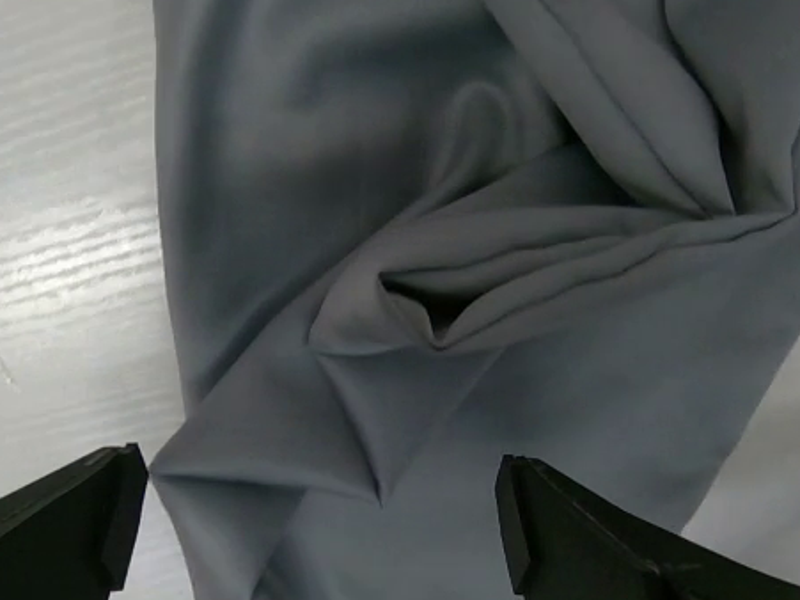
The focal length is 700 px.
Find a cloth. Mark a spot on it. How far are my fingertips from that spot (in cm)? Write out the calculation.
Where the fingertips would meet: at (315, 469), depth: about 14.9 cm
Cloth: at (492, 208), depth: about 20.5 cm
Ahead = object depth - fingertip depth = 20.5 - 14.9 = 5.6 cm
Right of the fingertips: about 5.0 cm
Down from the fingertips: about -7.1 cm
Distance = sqrt(ahead^2 + right^2 + down^2) = sqrt(5.6^2 + 5.0^2 + (-7.1)^2) = 10.3 cm
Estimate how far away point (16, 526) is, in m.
0.102
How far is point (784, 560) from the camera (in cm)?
26.4
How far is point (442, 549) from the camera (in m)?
0.250
